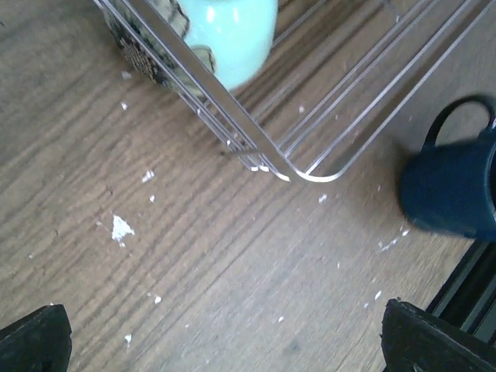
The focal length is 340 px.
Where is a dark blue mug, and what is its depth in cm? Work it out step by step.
Location: (448, 184)
Edge pixels: (447, 106), (447, 233)
Size in pixels = 233 - 106 = 127 px
Real size ≈ 10.7 cm
Depth = focal length · real size / size in pixels = 340 · 10.7 / 127 = 28.6 cm
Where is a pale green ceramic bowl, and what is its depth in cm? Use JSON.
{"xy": [232, 20], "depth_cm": 18.7}
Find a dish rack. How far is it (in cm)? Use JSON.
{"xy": [354, 52], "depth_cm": 30.8}
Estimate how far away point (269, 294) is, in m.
0.276
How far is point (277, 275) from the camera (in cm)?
27.9
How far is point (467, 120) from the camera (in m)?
0.350
